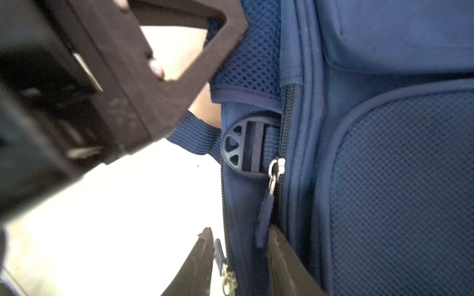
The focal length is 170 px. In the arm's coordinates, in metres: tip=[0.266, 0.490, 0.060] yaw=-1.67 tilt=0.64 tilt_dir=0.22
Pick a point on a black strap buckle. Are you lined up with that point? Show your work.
Black strap buckle: at (241, 148)
Going straight down, the gripper lands at: (238, 240)
Error right in the image ~ 0.002 m
Error up in the image ~ 0.049 m
Image right, in the arm's axes = (cos(yaw), sin(yaw)) = (cos(-1.67), sin(-1.67)) = (-0.099, -0.995)
Image up, in the arm's axes = (-sin(yaw), cos(yaw)) = (0.995, -0.099)
Move = error right * image right + error up * image up = 0.002 * (-0.099, -0.995) + 0.049 * (0.995, -0.099) = (0.049, -0.007) m
Target = tip + move = (0.266, 0.490) + (0.049, -0.007) = (0.315, 0.483) m
Distance to move = sqrt(0.049**2 + (-0.007)**2) = 0.049 m
Lined up (within 0.02 m)? 0.049 >= 0.02, so no
